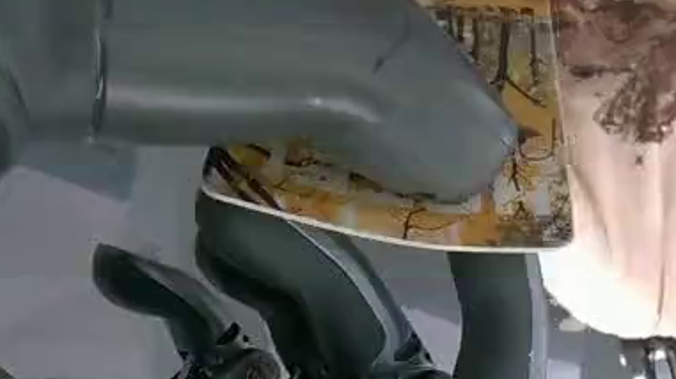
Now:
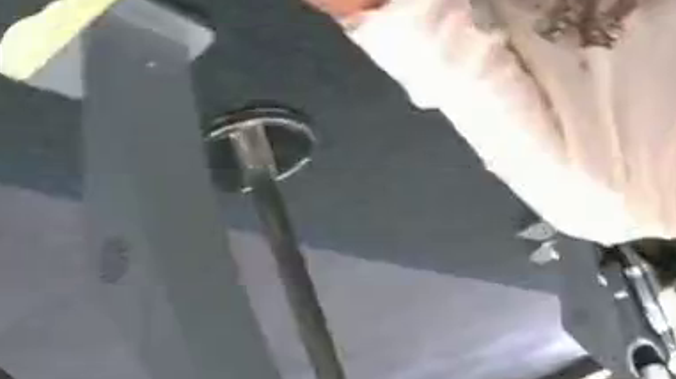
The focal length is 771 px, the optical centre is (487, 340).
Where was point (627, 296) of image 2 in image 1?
out of view
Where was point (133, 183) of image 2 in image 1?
[178, 196]
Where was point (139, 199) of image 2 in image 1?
[180, 212]
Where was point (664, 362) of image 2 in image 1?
out of view
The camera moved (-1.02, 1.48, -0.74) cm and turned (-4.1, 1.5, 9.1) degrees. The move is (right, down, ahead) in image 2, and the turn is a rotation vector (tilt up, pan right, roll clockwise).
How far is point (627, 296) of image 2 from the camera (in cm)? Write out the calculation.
In image 1: out of view, so can't triangulate
Depth ≈ 204.6 cm
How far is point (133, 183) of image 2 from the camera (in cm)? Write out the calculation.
In image 1: (178, 196)
Lens distortion: small
With the camera's turn undone = (178, 196) rotated by (4.1, -1.5, -9.1) degrees = (126, 190)
Shift in x = 126 - 133 = -7 px, too small to triangulate
Depth ≈ 143.5 cm
